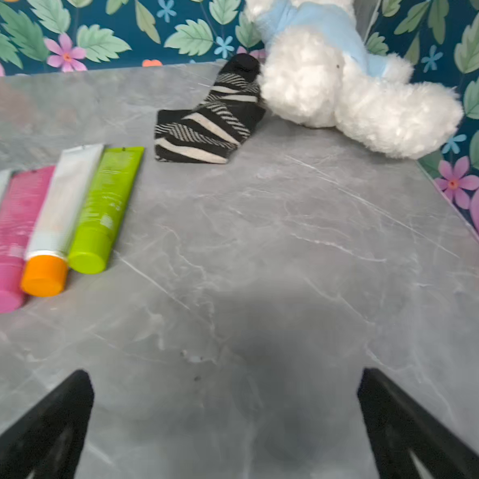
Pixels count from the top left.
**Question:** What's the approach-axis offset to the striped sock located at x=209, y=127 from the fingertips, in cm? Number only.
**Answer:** 26.7

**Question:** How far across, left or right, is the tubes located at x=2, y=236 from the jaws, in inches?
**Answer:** left: 7.4

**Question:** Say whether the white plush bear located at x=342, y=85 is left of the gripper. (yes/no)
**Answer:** No.

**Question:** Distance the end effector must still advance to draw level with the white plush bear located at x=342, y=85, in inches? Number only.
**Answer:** 9.4

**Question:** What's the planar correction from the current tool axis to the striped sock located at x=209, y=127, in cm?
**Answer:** left: 0.9; up: 4.7

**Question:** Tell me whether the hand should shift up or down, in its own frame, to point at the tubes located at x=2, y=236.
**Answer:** down

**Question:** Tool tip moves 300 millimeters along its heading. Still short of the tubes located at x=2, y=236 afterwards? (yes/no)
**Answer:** No.

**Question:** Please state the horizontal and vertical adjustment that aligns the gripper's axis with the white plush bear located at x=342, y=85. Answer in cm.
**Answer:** right: 12.4; up: 8.7

